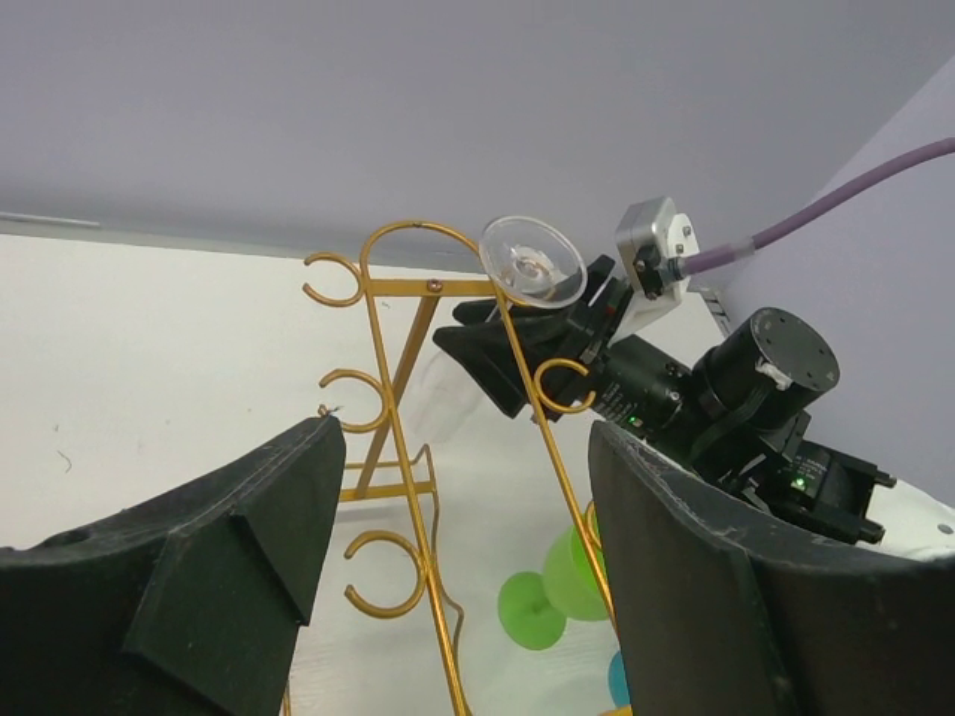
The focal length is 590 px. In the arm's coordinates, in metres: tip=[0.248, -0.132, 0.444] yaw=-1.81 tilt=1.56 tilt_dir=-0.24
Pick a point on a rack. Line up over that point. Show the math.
Rack: at (429, 291)
Spot straight below the gripper: (294, 696)
Offset right in the picture ≈ 0.010 m
Offset up in the picture ≈ 0.162 m
Picture right, in the arm's axes = (cos(yaw), sin(yaw)) = (cos(-1.81), sin(-1.81)) = (-0.237, -0.972)
Picture up, in the arm's axes = (-sin(yaw), cos(yaw)) = (0.972, -0.237)
Move = offset right × picture right + offset up × picture up = 0.010 × (-0.237, -0.972) + 0.162 × (0.972, -0.237) = (0.155, -0.048) m
Target = tip + move = (0.248, -0.132) + (0.155, -0.048) = (0.403, -0.180) m
Length of the move = √(0.155² + (-0.048)²) = 0.162 m
Lined up before the move (within 0.02 m)? 0.162 ≥ 0.02, so no
